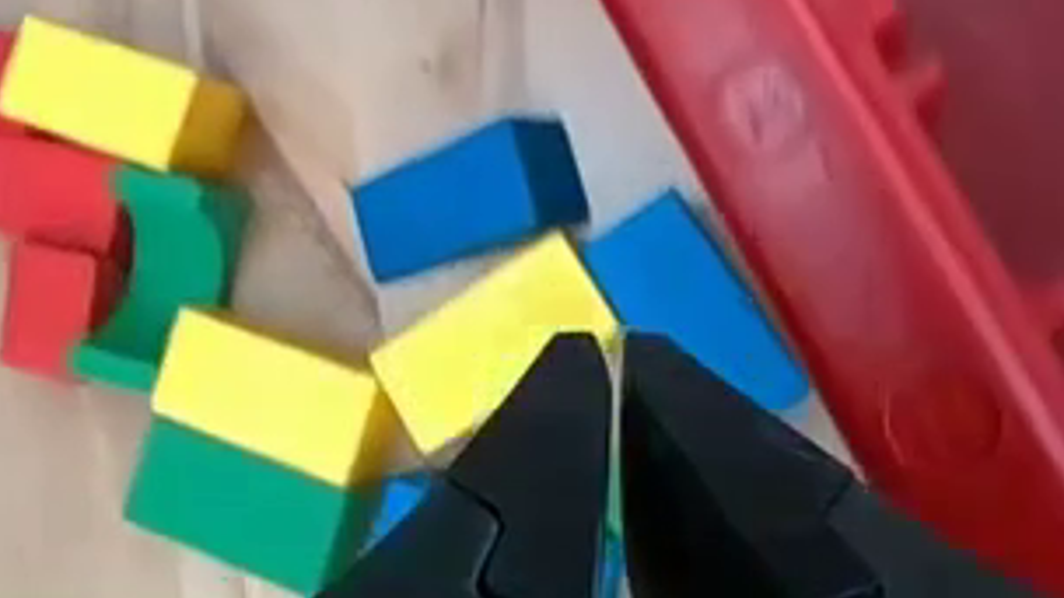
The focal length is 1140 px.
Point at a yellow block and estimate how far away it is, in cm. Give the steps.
Position in the image: (498, 330)
Edge pixels: (395, 406), (593, 280)
Size in pixels = √((593 - 395)² + (406 - 280)²) = 235 px
Physical size ≈ 6.1 cm
Distance = focal length × physical size / size in pixels = 1140 × 6.1 / 235 = 29.6 cm
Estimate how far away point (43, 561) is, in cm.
34.6
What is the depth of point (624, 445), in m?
0.091
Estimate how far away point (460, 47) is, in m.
0.332
